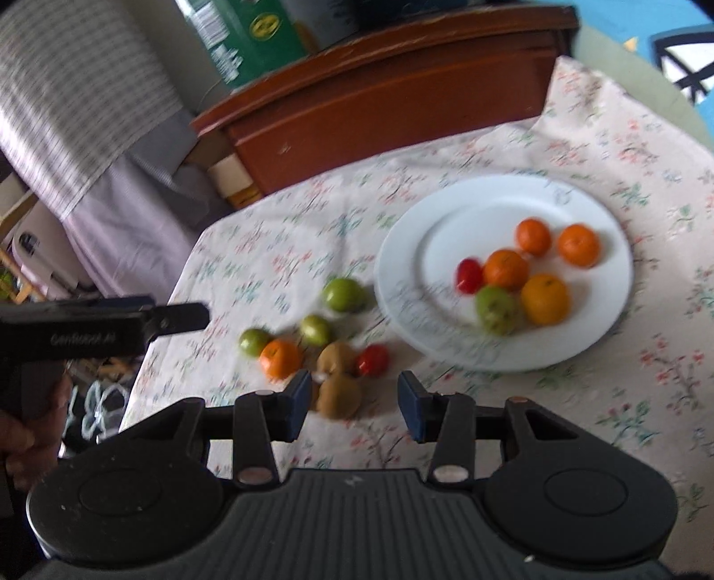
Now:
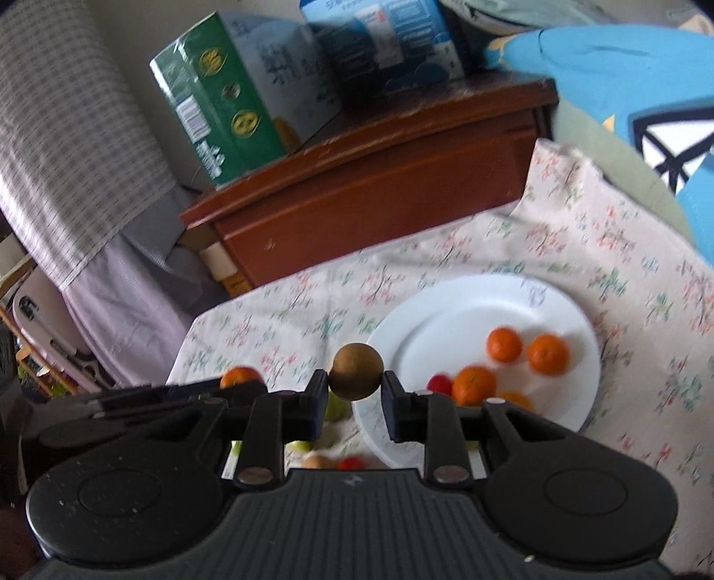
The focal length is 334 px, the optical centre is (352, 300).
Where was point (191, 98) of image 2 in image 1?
[209, 5]
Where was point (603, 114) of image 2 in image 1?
[624, 36]
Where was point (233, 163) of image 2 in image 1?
[251, 65]
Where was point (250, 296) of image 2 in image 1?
[261, 204]
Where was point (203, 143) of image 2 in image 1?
[220, 47]
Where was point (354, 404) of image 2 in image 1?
[376, 288]
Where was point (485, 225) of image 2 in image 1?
[505, 136]
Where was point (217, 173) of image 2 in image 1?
[233, 76]
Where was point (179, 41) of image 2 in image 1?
out of view
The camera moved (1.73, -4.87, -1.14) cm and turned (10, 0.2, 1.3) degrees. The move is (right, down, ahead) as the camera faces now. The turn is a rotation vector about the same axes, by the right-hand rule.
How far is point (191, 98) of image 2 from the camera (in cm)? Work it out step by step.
Match in image 1: (209, 5)
Lens distortion: too large to triangulate
Estimated depth ≈ 29.9 cm
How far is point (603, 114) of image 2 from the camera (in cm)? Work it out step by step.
Match in image 1: (624, 36)
Lens distortion: too large to triangulate
Estimated depth ≈ 19.0 cm
